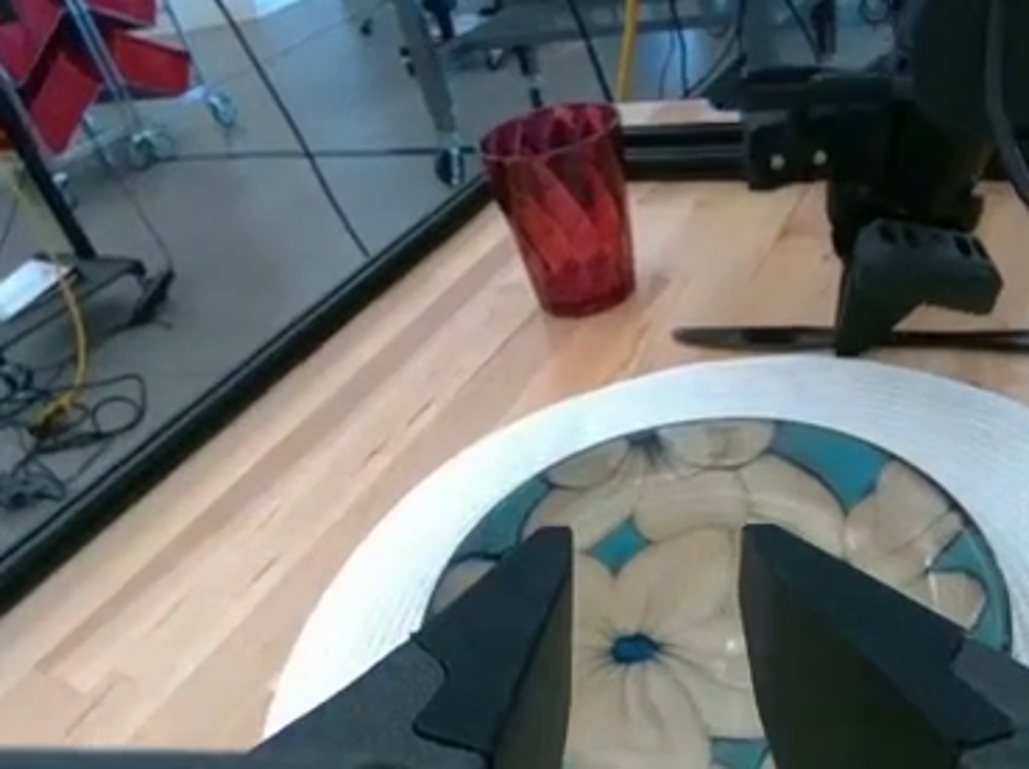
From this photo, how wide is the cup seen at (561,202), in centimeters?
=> 7.2 cm
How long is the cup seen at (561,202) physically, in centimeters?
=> 13.5 cm
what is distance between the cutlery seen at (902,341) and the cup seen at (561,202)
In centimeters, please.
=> 21.1 cm
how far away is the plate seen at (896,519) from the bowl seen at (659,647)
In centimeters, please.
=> 10.7 cm
